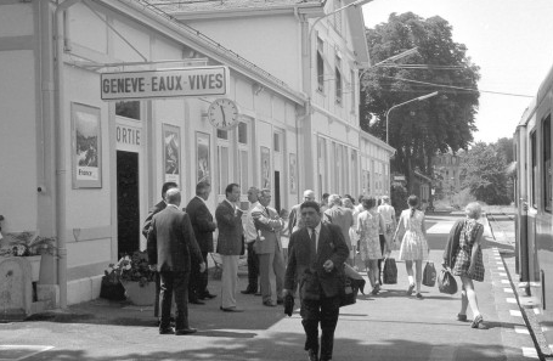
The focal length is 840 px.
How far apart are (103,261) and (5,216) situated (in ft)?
6.09

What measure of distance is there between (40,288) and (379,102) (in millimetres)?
50390

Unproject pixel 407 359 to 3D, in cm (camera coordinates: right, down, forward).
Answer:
(130, 177, 819)

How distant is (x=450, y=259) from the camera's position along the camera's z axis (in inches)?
407

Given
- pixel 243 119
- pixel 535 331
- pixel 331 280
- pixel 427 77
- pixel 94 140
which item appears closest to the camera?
pixel 331 280

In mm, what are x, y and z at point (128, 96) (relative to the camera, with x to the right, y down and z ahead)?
(-2118, -1201, 12129)

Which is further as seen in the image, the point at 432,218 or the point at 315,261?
the point at 432,218

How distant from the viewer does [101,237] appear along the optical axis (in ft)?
41.7

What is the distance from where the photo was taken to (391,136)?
59.3m

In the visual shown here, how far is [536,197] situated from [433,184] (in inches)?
2500

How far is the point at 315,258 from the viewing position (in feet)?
26.0

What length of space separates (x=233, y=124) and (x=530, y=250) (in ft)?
21.0

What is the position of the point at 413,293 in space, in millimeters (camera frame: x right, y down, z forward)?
(2283, 1880, 13794)

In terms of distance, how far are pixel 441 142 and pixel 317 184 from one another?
32.7 metres

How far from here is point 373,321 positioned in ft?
35.1

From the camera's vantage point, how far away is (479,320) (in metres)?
10.0

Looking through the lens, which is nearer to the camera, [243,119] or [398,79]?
[243,119]

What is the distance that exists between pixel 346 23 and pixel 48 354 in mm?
28813

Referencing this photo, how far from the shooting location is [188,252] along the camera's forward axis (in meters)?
9.52

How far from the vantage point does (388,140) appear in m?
55.5

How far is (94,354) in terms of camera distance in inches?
335

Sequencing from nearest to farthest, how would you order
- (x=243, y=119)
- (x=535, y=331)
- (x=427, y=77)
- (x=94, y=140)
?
(x=535, y=331) < (x=94, y=140) < (x=243, y=119) < (x=427, y=77)

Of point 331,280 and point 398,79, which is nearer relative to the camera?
point 331,280
